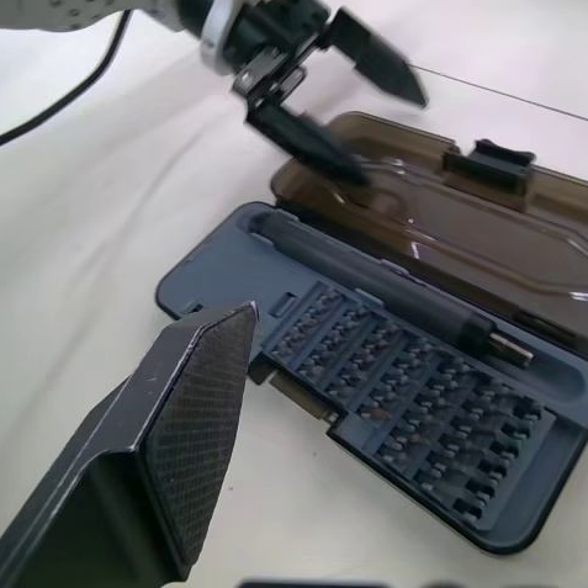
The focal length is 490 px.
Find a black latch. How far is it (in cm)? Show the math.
Position in the image: (497, 165)
Opposite edges: (482, 181), (494, 145)
Apparent size = √((494 - 482)² + (181 - 145)²) = 38 px
Real size ≈ 2.0 cm
Depth = focal length × real size / apparent size = 490 × 2.0 / 38 = 25.8 cm
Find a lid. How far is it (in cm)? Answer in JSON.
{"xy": [524, 239], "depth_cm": 24.2}
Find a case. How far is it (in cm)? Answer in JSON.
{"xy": [383, 286], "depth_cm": 21.8}
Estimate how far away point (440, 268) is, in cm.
24.2
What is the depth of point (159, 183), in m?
0.339
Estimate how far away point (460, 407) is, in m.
0.191
